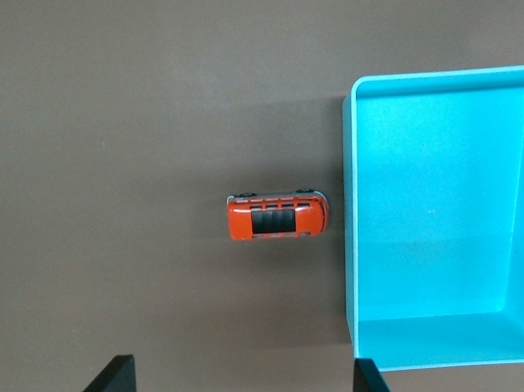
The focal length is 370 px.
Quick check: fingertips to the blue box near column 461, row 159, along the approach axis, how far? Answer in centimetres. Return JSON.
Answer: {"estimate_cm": 30.6}
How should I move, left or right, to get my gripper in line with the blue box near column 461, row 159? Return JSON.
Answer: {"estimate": "right"}
